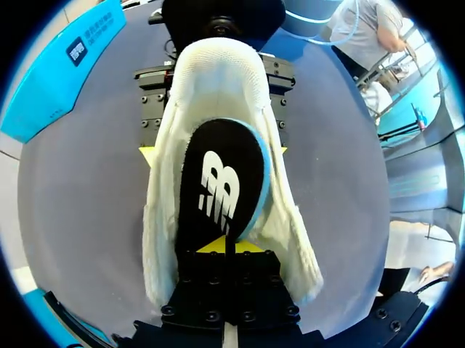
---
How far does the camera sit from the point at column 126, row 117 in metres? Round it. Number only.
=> 0.15
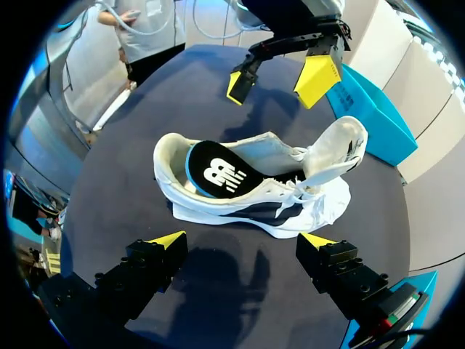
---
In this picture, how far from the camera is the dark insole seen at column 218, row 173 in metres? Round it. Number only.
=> 0.16
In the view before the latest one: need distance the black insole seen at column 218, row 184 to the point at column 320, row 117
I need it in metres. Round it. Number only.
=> 0.21
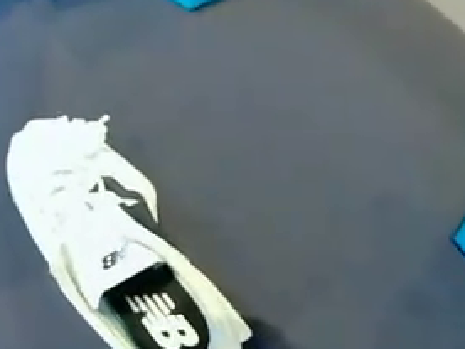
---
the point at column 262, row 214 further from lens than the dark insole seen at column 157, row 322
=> yes
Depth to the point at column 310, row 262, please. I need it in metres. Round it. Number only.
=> 0.31
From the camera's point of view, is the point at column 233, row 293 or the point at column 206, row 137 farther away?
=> point at column 206, row 137
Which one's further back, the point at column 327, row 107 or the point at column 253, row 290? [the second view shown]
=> point at column 327, row 107
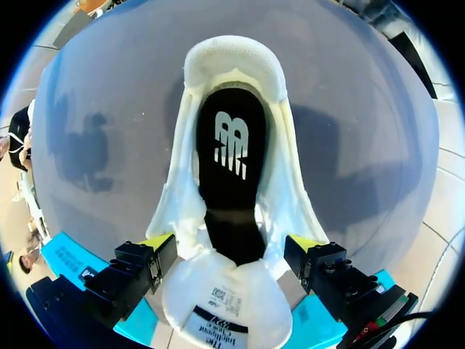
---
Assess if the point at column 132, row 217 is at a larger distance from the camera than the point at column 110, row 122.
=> yes
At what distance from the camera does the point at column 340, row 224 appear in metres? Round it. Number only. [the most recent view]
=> 0.19
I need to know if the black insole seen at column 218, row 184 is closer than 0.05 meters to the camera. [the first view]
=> no
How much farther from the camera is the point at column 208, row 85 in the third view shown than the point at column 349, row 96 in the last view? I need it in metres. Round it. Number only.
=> 0.23
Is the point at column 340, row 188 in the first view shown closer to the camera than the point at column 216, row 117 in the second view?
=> yes
